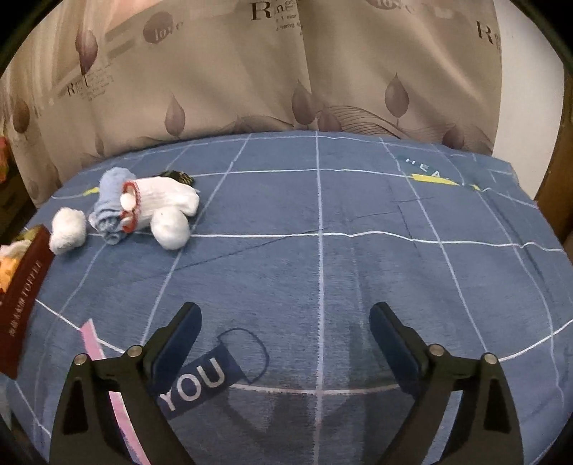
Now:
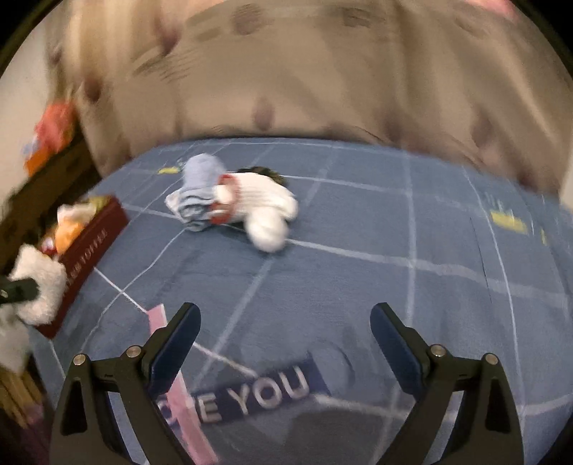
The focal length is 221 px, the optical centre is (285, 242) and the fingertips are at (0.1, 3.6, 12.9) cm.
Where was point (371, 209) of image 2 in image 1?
[278, 191]
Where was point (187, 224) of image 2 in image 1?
[105, 238]
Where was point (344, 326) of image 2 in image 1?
[252, 308]
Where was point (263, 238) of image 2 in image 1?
[166, 237]
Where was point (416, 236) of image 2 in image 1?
[327, 209]
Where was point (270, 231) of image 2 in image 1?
[171, 228]
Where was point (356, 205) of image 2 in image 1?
[262, 190]
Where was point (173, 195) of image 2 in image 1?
[93, 213]
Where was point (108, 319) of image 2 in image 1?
[51, 343]
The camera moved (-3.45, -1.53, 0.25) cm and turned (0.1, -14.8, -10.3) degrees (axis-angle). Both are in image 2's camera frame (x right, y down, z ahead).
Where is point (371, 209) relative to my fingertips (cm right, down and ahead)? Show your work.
Match in image 1: (278, 191)
Lens distortion: too large to triangulate
Depth by eye ~ 23.8 cm
Right of the camera ~ 9.9 cm
Down from the camera ~ -3.9 cm
From the fingertips = (right, down, depth) - fingertips = (9.9, -3.9, 23.8) - (0.1, 3.6, 12.9) = (9.8, -7.5, 10.9) cm
Would closing now pinch that exact spot? no
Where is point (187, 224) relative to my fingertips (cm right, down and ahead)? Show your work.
Match in image 1: (105, 238)
Lens distortion: too large to triangulate
Depth by eye ~ 24.2 cm
Right of the camera ~ -11.6 cm
Down from the camera ~ -2.2 cm
From the fingertips = (right, down, depth) - fingertips = (-11.6, -2.2, 24.2) - (0.1, 3.6, 12.9) = (-11.7, -5.8, 11.3) cm
Would closing now pinch that exact spot? no
